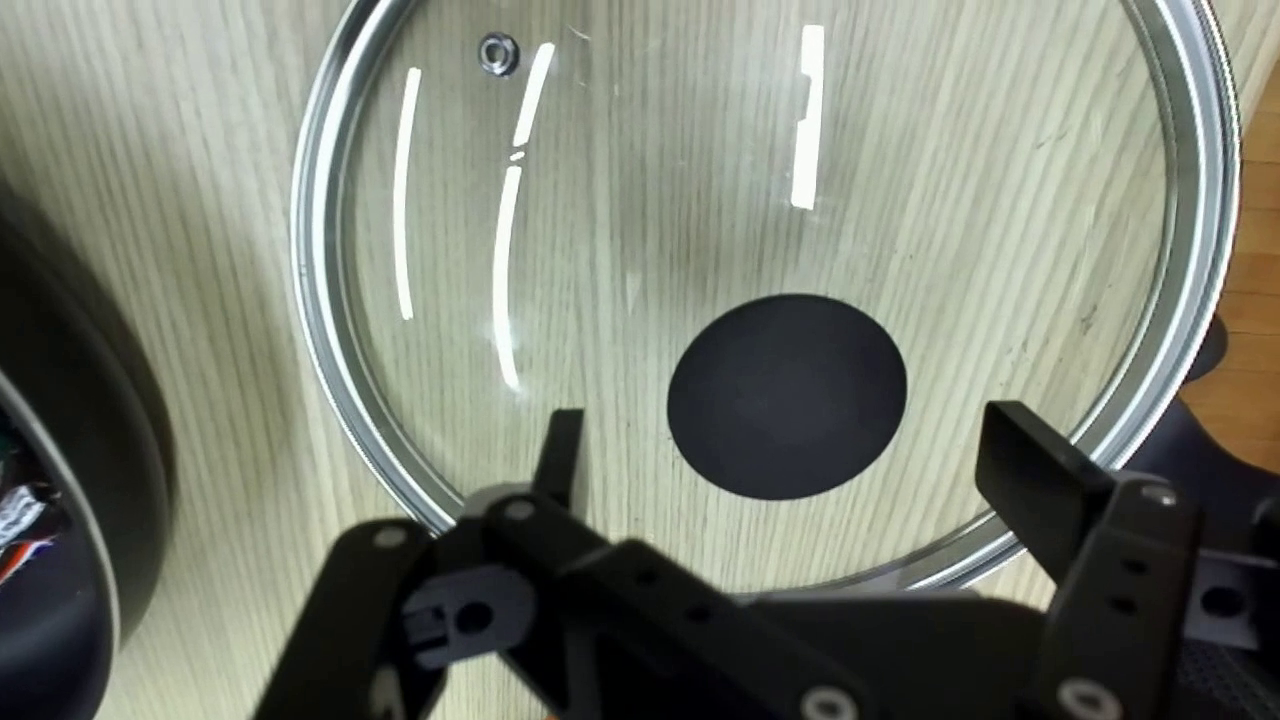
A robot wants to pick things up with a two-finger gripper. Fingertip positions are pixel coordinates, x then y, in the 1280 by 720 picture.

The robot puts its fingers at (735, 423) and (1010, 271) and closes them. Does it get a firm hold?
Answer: No

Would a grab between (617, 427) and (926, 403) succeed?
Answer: Yes

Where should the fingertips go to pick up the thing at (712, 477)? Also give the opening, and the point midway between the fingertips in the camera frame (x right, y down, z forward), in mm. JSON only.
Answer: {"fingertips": [[634, 394], [912, 305]], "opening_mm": 80, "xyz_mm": [34, 0, 203]}

